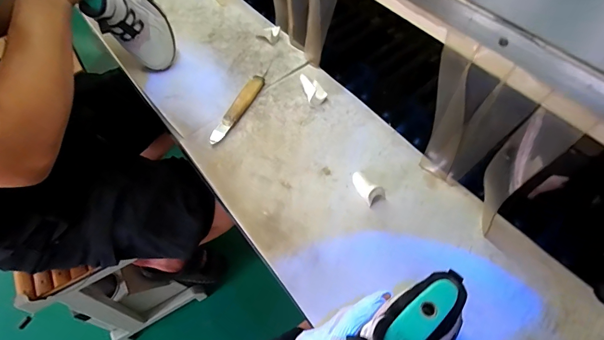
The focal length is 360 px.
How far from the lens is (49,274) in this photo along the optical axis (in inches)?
30.41

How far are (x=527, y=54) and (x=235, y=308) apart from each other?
45.11 inches

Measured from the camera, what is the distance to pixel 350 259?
1.650 feet

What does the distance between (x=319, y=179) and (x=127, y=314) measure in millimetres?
826

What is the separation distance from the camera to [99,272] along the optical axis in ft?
2.614

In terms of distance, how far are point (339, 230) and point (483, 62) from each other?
0.282m

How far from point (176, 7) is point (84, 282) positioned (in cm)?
64.9

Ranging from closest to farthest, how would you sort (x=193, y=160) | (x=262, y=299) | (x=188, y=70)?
(x=193, y=160), (x=188, y=70), (x=262, y=299)

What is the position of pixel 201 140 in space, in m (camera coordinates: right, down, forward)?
(-0.170, -0.050, 0.615)

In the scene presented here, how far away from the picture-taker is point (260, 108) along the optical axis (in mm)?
658

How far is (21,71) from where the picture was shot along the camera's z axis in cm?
45.8

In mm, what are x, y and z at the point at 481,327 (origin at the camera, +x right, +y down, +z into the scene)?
(219, 192, 444)

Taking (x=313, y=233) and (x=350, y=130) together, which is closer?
(x=313, y=233)

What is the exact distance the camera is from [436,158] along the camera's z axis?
58.9cm

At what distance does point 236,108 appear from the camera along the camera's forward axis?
2.128ft

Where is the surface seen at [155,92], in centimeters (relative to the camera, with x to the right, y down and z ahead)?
(-28.6, -15.1, 70.8)

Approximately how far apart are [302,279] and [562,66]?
380mm

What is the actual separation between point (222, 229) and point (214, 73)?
0.344m

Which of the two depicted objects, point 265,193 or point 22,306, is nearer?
point 265,193

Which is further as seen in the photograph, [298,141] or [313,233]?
[298,141]

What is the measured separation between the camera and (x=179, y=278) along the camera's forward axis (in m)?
1.072

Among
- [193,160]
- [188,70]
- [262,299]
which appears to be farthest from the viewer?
[262,299]

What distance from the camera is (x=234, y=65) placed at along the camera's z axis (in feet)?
2.390
